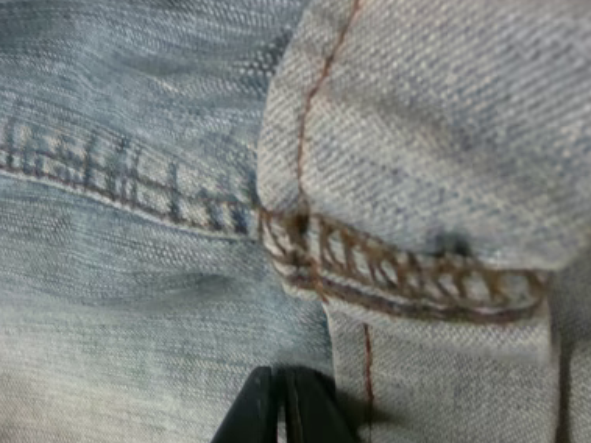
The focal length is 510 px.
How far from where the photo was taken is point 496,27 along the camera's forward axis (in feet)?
0.203

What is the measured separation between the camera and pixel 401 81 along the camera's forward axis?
0.067 m

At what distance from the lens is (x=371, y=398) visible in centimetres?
8.5

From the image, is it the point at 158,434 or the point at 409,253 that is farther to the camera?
the point at 158,434

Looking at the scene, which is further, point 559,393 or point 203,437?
point 203,437

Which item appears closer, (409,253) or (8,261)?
(409,253)

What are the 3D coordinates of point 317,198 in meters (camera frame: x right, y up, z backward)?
(0.003, 0.003, -0.074)

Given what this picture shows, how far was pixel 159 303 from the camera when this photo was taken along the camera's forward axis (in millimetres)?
101

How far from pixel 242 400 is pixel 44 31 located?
0.082 m

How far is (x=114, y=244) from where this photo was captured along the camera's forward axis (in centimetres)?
9.9

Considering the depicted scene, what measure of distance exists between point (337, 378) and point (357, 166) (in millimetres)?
38

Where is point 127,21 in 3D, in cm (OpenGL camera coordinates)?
(-3.2, 3.8, -9.3)

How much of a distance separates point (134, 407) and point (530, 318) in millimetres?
83

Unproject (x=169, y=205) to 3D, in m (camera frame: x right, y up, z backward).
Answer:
(-0.023, 0.003, -0.091)

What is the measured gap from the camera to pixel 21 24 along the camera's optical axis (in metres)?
0.102

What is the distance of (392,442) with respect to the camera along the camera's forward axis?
0.087 m

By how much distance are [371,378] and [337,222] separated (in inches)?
1.08

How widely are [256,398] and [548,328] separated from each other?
0.142ft

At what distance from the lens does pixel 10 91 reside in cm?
10.5

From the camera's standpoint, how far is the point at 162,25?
0.298ft

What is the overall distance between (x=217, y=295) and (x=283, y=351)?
16 mm
